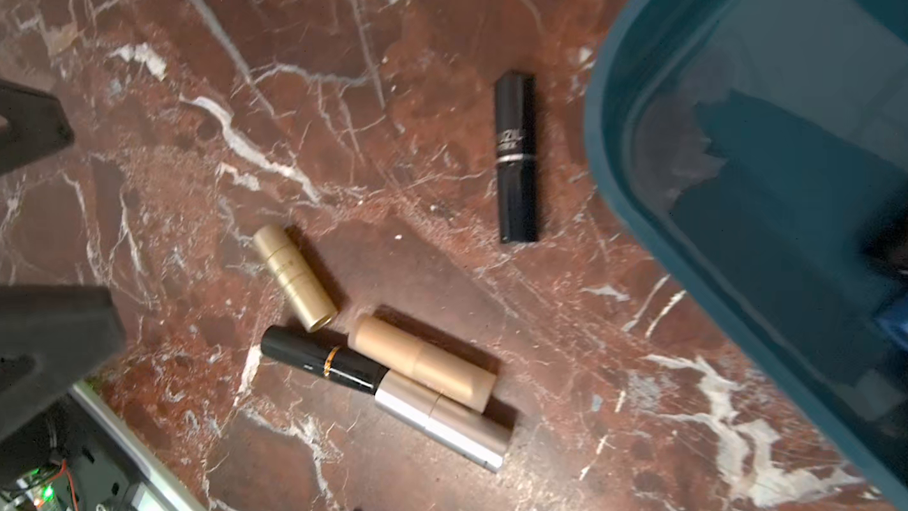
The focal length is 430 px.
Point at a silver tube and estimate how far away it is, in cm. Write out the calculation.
Position in the image: (474, 436)
Edge pixels: (379, 384), (504, 453)
Apparent size = √((504 - 379)² + (453 - 384)²) = 143 px
Actual size ≈ 7.4 cm
Distance from the camera = focal length · actual size / apparent size = 430 · 7.4 / 143 = 22.3 cm
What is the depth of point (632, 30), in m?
0.145
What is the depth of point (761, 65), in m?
0.182
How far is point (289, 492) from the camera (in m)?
0.289
